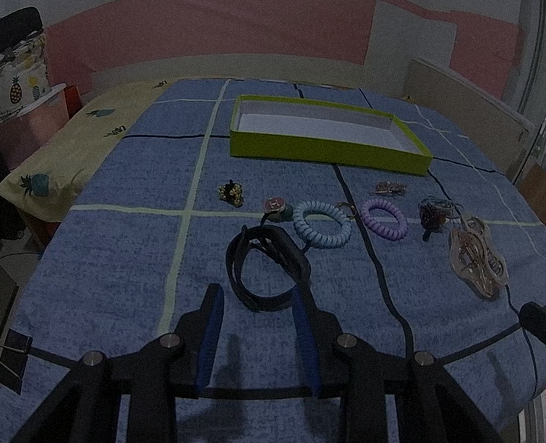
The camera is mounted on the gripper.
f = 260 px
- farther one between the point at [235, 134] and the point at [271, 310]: The point at [235, 134]
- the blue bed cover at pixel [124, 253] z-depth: 0.189 meters
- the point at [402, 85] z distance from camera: 1.361 meters
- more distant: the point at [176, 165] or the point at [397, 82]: The point at [397, 82]
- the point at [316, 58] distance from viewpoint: 1.296 meters
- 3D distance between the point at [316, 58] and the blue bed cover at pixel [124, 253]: 1.522 meters
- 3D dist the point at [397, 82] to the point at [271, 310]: 1.702 meters
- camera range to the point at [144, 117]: 0.382 meters
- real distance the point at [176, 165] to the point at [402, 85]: 1.640 meters
